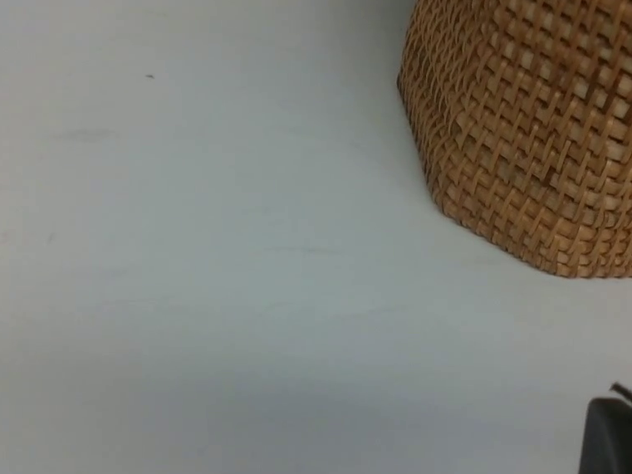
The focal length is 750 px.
From the viewpoint of this photo, the surface at [253, 334] is 25.1 centimetres away.
From the surface at [281, 470] to the surface at [482, 61] it is 15.8 centimetres.
Out of the surface at [146, 47] and the surface at [281, 470], closest to the camera is the surface at [281, 470].
Along the camera's viewing axis, the surface at [258, 271] is 27.2 centimetres out.
A string stretched from the surface at [253, 334] to the surface at [146, 47] would measure 17.7 centimetres.
From the surface at [24, 280] to the surface at [258, 271] it is 7.6 centimetres.
The depth of the surface at [477, 96] is 27.8 centimetres.
